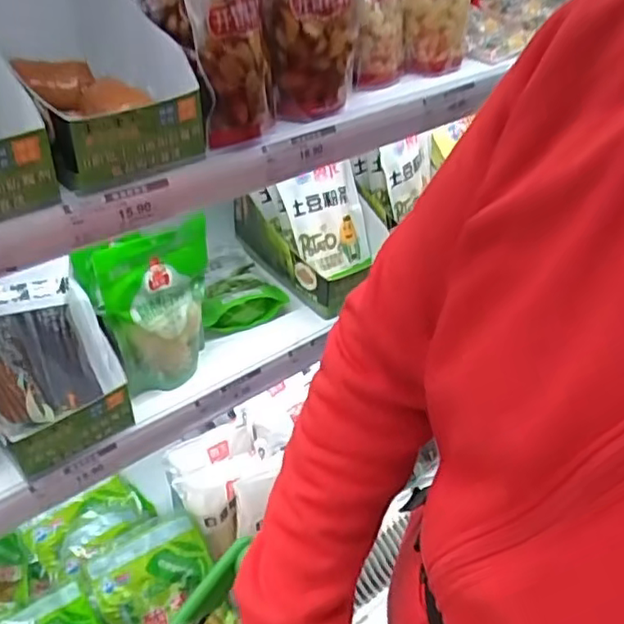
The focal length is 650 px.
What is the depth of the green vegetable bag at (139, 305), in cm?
77.0
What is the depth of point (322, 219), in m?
0.930
